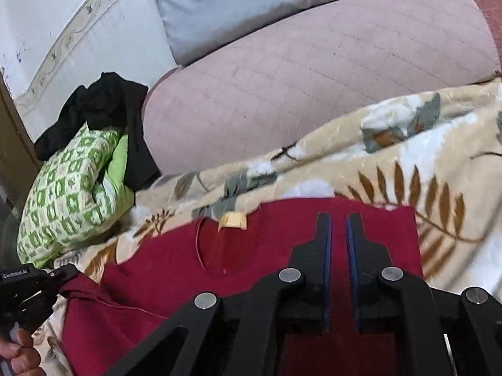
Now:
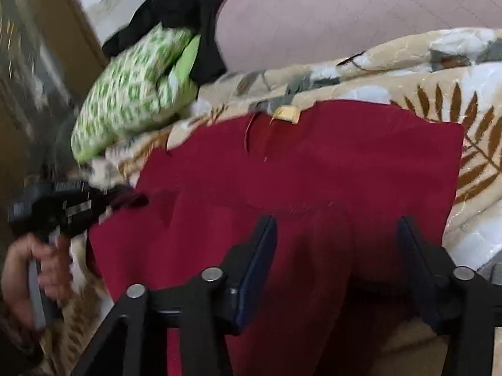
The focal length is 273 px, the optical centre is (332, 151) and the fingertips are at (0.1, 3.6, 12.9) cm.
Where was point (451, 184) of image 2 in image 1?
[417, 268]
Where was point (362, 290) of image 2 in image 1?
out of view
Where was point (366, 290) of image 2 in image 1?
out of view
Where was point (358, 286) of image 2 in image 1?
out of view
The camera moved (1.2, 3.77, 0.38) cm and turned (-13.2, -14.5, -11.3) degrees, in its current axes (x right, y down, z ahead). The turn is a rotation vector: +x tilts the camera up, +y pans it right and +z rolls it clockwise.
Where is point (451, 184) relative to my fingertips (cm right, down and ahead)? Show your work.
Match in image 1: (417, 268)
Lens distortion: too large to triangulate
Estimated depth ≈ 17.8 cm
Right of the camera ≈ 8.3 cm
Down from the camera ≈ 2.3 cm
From the fingertips = (right, down, depth) − fingertips = (8.3, 2.3, 17.8) − (0.1, 3.6, 12.9) = (8.2, -1.3, 4.9) cm
Between the fingers? no
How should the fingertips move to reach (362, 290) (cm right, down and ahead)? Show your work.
Match in image 1: out of view, so can't triangulate
Estimated depth ≈ 14.3 cm
Right of the camera ≈ 1.7 cm
Down from the camera ≈ 8.1 cm
From the fingertips = (right, down, depth) − fingertips = (1.7, 8.1, 14.3) − (0.1, 3.6, 12.9) = (1.6, 4.5, 1.4) cm
Between the fingers? no
